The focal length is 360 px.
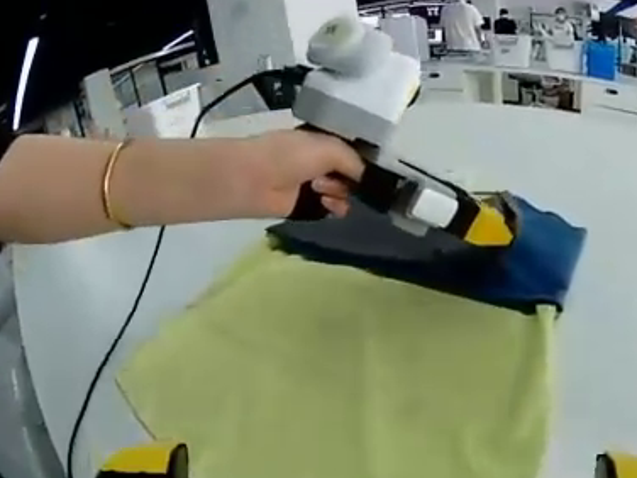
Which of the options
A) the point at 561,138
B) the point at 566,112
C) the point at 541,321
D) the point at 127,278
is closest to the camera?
the point at 541,321

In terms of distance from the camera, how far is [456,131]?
2.291ft

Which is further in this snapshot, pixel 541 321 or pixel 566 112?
pixel 566 112

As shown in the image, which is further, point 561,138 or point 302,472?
point 561,138

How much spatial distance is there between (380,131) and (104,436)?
32.4cm

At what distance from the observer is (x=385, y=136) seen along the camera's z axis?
0.685 feet

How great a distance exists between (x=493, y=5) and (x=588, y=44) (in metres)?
4.929

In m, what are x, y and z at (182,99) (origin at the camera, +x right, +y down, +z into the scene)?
(-0.617, -0.620, 1.411)

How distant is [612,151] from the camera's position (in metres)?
0.498

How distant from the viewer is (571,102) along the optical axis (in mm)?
3420

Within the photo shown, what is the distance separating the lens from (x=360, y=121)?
0.205 m

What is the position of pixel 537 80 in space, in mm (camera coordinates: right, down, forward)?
(2546, -2079, 3483)

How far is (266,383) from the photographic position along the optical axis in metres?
0.250

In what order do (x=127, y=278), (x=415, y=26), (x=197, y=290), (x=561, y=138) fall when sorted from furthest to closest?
(x=415, y=26)
(x=561, y=138)
(x=127, y=278)
(x=197, y=290)

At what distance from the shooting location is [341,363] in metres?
0.250

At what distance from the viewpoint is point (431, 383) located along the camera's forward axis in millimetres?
215

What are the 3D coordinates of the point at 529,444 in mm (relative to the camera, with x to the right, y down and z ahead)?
(119, 119, 154)

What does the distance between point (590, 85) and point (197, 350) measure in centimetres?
227.4

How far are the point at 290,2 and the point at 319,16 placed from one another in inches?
12.84

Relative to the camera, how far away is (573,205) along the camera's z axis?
36.4 centimetres

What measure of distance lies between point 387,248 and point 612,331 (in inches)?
9.02

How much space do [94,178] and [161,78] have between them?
725.0cm
